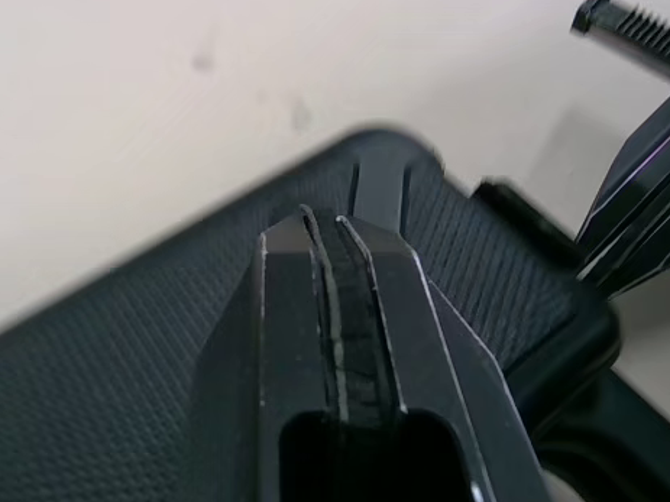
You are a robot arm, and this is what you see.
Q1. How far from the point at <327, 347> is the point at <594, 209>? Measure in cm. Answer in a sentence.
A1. The Euclidean distance from the point at <594, 209> to the point at <327, 347> measures 11.6 cm.

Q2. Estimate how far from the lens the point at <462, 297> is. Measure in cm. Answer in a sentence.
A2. The distance between the lens and the point at <462, 297> is 10.7 cm.

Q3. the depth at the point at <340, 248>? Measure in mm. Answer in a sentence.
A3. The point at <340, 248> has a depth from the camera of 73 mm.

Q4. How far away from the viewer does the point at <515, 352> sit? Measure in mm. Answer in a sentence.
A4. The camera is separated from the point at <515, 352> by 100 mm.

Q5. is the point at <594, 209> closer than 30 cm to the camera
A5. Yes

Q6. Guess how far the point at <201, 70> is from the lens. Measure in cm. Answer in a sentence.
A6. The estimated depth of the point at <201, 70> from the camera is 25.4 cm.

